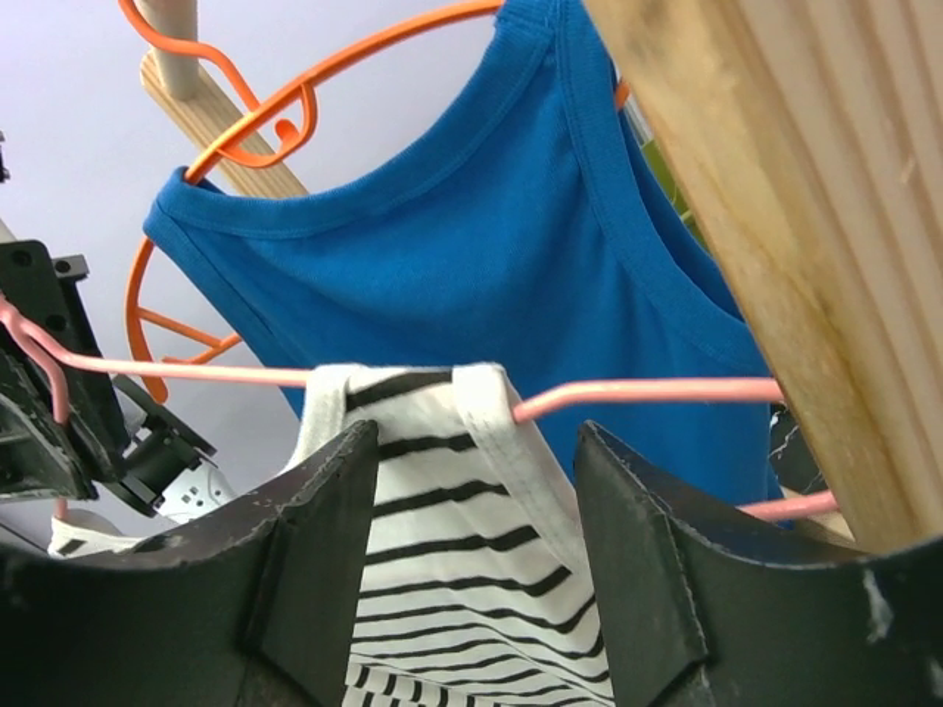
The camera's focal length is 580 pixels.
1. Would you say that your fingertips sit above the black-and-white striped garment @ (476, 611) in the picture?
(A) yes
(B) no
A
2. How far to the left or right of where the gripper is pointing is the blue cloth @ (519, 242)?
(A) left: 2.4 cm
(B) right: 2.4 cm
B
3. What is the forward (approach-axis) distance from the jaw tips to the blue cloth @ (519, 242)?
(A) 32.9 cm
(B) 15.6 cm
B
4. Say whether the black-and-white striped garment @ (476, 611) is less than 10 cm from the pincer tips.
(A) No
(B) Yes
B
